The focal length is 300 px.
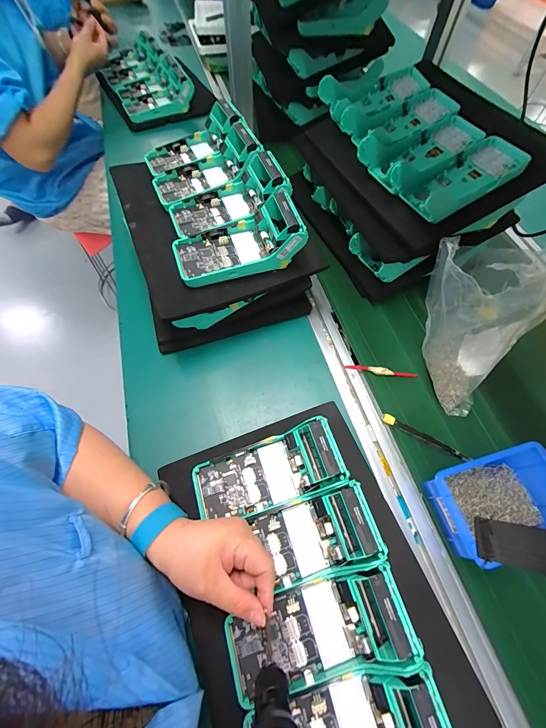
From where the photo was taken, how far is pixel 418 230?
43.2 cm

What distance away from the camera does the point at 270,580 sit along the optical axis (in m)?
0.261

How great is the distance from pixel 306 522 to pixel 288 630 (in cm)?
9.8

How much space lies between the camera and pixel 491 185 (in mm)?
413

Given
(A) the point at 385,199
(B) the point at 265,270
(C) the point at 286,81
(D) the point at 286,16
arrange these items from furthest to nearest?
(C) the point at 286,81 → (D) the point at 286,16 → (A) the point at 385,199 → (B) the point at 265,270

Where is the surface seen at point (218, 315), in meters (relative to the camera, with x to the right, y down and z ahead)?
(-0.081, -0.071, 0.449)

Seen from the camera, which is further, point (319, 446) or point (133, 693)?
point (319, 446)

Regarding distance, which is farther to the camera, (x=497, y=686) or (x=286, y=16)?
(x=286, y=16)

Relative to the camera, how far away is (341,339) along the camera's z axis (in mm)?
498

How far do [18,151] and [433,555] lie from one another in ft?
3.400

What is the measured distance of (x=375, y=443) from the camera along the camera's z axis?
42.1 cm

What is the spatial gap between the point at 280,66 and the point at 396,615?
0.981m

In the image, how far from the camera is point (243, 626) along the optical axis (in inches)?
12.03

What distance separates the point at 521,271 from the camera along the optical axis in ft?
0.963

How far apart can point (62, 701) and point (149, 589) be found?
76 millimetres

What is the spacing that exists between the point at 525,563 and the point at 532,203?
1.234 m

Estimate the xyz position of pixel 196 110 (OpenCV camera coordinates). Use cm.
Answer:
(-19.5, -64.8, 77.8)

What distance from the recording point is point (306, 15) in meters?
0.607

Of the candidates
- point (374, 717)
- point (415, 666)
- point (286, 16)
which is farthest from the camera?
point (286, 16)

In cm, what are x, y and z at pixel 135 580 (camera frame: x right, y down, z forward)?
(-10.9, 17.2, 24.1)

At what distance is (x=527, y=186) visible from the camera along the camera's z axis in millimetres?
415

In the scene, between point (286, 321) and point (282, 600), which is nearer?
point (282, 600)

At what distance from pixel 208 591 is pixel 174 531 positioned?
0.058m
